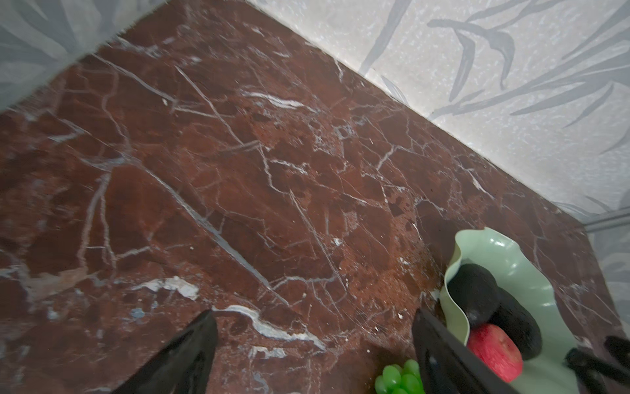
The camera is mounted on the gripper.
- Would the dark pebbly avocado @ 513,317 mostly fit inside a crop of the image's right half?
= yes
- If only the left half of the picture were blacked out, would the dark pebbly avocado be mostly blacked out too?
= no
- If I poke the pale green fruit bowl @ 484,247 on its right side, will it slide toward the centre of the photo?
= yes
